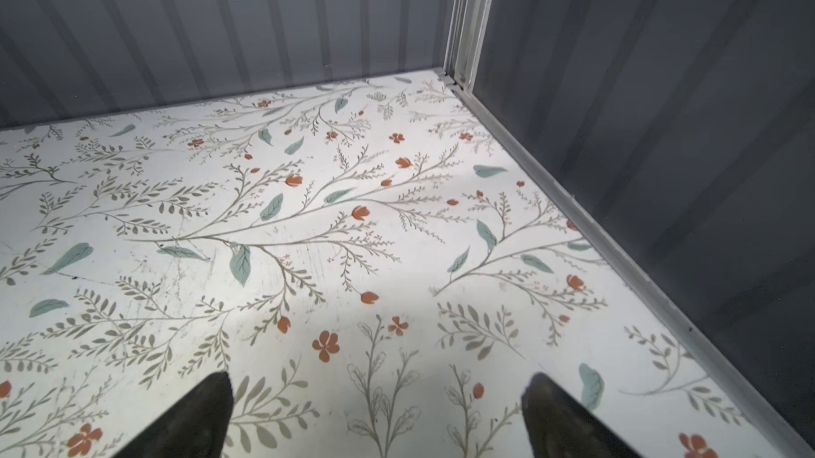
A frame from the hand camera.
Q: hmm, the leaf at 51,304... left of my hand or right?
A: left
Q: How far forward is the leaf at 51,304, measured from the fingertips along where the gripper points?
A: approximately 96 millimetres
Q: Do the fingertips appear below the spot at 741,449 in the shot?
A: no
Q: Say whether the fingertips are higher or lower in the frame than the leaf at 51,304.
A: lower
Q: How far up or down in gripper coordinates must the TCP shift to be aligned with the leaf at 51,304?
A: 52 millimetres down
